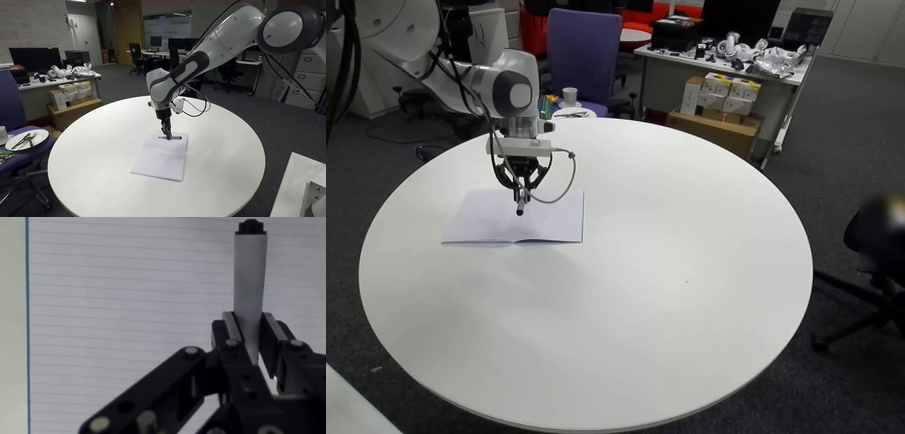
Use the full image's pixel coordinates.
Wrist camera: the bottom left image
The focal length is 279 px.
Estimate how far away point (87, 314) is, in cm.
22.1
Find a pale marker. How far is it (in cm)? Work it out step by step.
Pixel: (249, 270)
Endpoints: (233, 291), (263, 291)
Size in pixels = 263 - 233 = 30 px
True size ≈ 1.6 cm
Distance from the camera = focal length · true size / size in pixels = 279 · 1.6 / 30 = 14.9 cm
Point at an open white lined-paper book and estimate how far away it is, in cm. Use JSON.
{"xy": [118, 293], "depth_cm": 22.0}
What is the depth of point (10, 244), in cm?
21.2
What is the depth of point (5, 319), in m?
0.22
